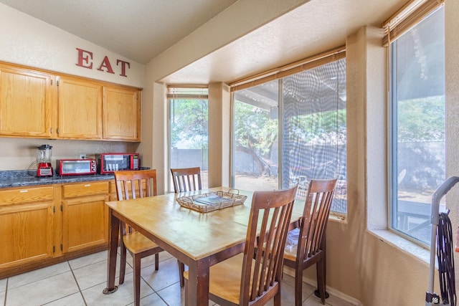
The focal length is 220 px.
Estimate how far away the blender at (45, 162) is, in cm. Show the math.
Edges: (44, 144), (44, 177)
Real size ~ 39.0 cm
Apparent size = 177 - 144 = 33 px
Distance from the camera = focal length * real size / apparent size = 220 * 39.0 / 33 = 260.0 cm
